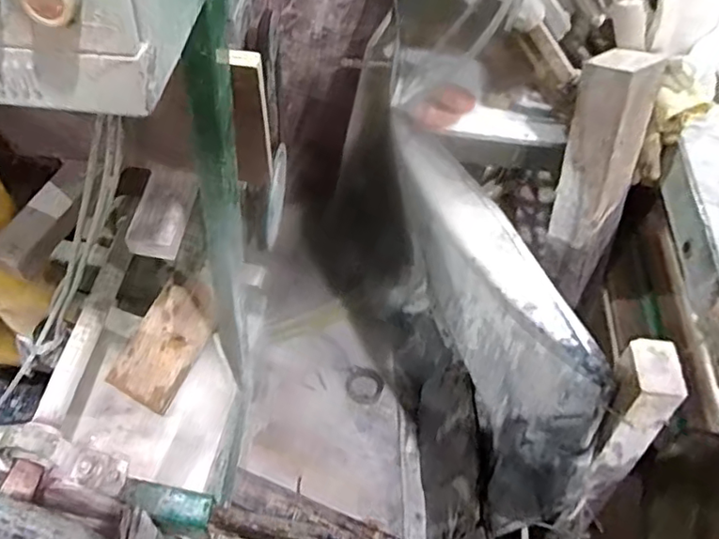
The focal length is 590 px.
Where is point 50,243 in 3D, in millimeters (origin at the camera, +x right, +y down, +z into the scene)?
(-435, -36, 766)

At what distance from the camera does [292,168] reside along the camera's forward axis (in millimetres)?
1669

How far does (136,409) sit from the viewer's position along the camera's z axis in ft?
3.190

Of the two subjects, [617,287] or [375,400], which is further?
[375,400]

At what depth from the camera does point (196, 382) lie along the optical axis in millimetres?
1003

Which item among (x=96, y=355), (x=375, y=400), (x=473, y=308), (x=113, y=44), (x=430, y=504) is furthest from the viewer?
(x=375, y=400)

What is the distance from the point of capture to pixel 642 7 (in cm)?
93.1

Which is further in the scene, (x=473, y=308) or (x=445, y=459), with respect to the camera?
(x=445, y=459)

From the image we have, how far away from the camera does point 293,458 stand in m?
1.367

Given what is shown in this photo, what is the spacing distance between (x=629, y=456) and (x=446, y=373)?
562mm

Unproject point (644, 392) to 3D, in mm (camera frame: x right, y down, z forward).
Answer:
(333, 148, 772)

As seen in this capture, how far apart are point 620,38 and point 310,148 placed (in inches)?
32.74

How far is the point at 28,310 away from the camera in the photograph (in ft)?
2.965

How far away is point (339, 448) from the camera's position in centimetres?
139.4

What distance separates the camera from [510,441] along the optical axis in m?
1.075

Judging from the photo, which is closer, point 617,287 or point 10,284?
point 10,284

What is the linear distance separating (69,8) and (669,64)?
92.6 cm

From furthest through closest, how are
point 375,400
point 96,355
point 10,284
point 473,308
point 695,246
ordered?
point 375,400 → point 473,308 → point 96,355 → point 695,246 → point 10,284

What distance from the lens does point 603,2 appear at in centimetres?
94.2

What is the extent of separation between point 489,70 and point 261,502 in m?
0.885

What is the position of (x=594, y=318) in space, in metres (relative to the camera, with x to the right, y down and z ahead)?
(0.432, 0.093, 1.199)

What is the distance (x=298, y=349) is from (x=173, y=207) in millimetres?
765

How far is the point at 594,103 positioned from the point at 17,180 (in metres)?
1.119
